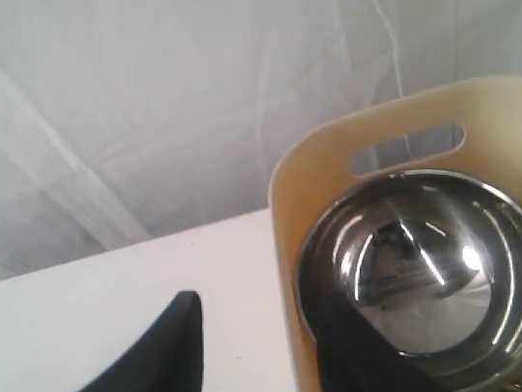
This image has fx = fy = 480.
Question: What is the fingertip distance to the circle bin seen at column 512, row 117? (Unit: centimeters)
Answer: 24.0 centimetres

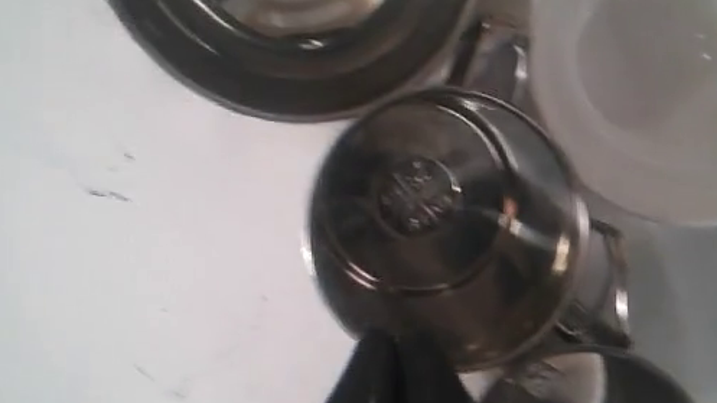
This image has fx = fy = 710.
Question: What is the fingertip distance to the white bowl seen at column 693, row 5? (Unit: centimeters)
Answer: 23.1 centimetres

